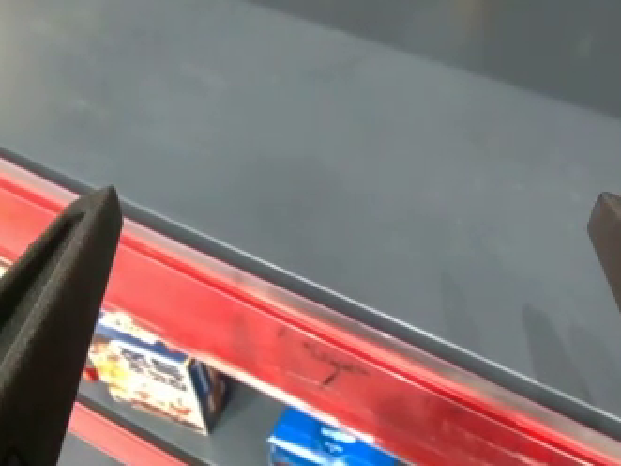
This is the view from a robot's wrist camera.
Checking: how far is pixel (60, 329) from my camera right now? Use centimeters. 9.4 cm
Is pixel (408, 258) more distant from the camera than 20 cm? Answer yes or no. yes
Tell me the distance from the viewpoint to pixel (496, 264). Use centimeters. 23.9 cm
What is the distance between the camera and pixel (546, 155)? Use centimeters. 27.0 cm
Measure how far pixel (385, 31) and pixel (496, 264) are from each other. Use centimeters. 14.4 cm
